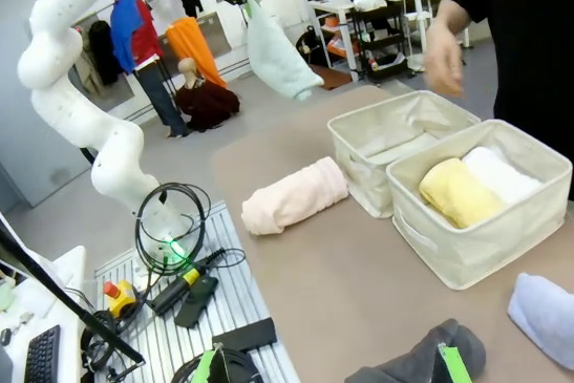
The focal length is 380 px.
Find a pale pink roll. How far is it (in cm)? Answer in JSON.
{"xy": [311, 189], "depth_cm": 77.9}
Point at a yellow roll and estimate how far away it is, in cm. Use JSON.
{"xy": [449, 188], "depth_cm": 67.1}
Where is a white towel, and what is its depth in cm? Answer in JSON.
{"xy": [512, 186], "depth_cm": 64.7}
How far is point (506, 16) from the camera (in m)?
0.60
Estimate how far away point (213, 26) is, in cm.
367.0
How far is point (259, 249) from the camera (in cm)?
78.6
